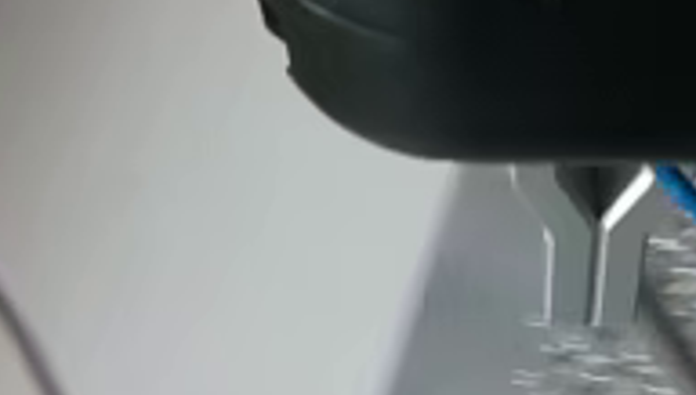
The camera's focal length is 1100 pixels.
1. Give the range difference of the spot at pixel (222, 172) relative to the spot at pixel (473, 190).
6.5 cm.
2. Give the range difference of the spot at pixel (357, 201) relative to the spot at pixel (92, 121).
-9.4 cm.
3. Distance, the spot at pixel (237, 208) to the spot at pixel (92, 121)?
10.3 cm.
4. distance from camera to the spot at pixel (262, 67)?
47.4 cm.
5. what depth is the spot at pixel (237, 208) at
44.1 cm.
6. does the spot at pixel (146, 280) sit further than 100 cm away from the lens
No.
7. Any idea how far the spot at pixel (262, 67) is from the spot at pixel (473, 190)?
12.7 cm.
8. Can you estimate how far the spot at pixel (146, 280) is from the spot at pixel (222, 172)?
5.2 cm.
